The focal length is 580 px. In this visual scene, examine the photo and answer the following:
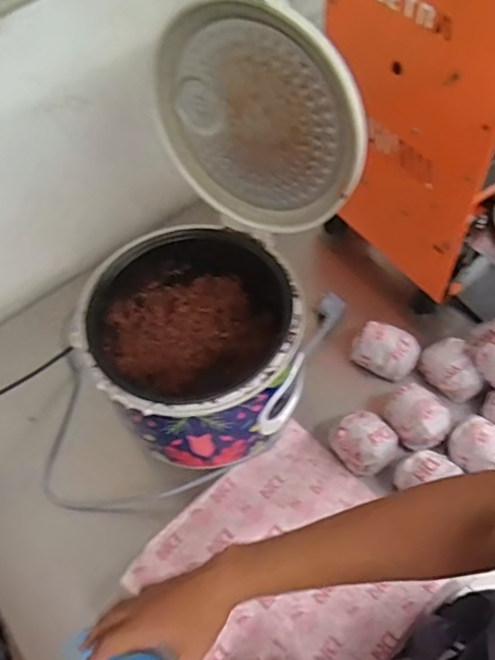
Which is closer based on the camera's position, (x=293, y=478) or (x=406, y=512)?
(x=406, y=512)

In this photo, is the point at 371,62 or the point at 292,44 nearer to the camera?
the point at 292,44

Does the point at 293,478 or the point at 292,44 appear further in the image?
the point at 293,478

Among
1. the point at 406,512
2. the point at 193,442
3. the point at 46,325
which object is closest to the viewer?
the point at 406,512

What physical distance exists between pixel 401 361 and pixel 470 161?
0.275 m

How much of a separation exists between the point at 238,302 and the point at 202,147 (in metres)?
0.200

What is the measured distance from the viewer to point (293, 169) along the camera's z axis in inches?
24.79

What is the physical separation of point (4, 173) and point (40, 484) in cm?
42.7

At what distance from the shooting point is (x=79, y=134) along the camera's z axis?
0.811 metres

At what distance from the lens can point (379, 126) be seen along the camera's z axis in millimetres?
700

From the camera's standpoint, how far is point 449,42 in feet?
1.831

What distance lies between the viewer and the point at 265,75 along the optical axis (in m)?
0.572

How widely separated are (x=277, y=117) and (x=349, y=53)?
0.553ft

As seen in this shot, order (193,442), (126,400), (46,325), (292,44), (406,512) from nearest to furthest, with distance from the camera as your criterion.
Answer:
(406,512) → (292,44) → (126,400) → (193,442) → (46,325)

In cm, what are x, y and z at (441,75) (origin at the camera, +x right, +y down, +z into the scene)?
(19.6, -25.8, 58.5)

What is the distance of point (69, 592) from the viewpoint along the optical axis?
694mm

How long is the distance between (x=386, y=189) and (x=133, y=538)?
0.555m

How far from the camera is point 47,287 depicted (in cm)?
98.8

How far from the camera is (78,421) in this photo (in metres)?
0.792

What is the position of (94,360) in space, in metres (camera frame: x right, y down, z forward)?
(-0.168, 0.033, 0.633)

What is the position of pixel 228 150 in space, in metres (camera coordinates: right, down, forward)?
(-0.022, -0.206, 0.663)

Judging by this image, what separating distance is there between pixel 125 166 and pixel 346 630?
697mm

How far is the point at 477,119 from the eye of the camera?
575 millimetres
